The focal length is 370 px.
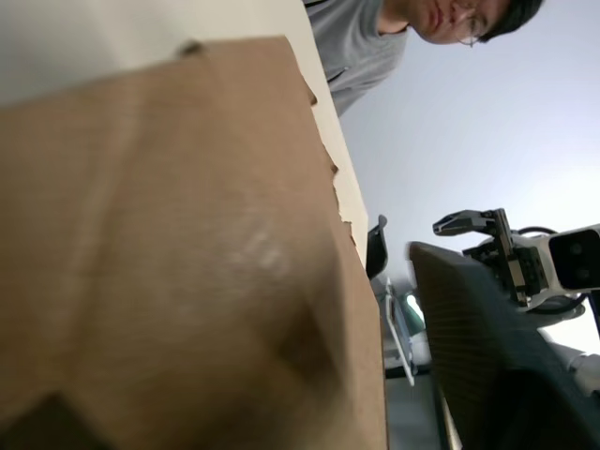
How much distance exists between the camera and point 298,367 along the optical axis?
74 mm

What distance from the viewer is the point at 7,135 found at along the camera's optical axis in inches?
3.18

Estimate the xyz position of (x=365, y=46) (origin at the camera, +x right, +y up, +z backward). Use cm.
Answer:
(15.6, 42.7, -88.2)

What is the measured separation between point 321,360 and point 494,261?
0.856 feet

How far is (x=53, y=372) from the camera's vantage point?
62 mm

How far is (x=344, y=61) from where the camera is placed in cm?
90.1

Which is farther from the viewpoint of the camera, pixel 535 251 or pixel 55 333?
pixel 535 251

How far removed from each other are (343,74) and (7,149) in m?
0.954

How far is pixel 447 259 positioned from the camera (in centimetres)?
7.9

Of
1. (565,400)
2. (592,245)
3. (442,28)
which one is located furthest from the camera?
(442,28)

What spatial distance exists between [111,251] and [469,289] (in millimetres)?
72

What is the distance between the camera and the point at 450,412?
72 mm

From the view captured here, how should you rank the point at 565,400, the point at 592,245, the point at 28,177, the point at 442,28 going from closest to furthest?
1. the point at 565,400
2. the point at 28,177
3. the point at 592,245
4. the point at 442,28

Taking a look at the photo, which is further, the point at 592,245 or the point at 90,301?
the point at 592,245

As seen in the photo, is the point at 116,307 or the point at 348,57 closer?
the point at 116,307

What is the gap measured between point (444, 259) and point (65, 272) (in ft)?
0.258

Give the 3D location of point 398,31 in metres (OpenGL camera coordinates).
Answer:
(0.237, 0.461, -0.876)

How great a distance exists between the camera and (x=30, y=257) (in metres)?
0.073

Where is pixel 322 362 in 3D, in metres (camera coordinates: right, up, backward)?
(0.005, -0.031, -0.082)

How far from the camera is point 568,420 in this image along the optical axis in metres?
0.051

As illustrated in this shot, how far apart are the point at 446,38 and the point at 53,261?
0.919 metres

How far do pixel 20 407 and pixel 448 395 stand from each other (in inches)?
3.06

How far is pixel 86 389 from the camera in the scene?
6.2cm
